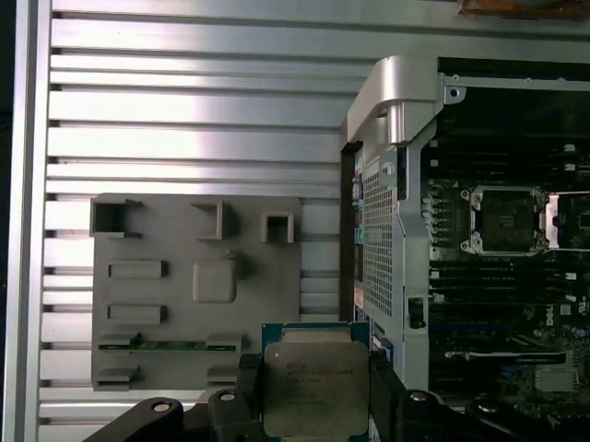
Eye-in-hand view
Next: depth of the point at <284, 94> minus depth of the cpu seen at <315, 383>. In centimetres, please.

25.9 centimeters

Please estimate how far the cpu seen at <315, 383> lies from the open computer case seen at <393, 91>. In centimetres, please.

18.5 centimeters

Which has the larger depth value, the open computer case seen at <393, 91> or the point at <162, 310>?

the point at <162, 310>

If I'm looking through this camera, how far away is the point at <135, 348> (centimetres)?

36.6 centimeters

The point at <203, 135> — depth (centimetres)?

40.0 centimeters

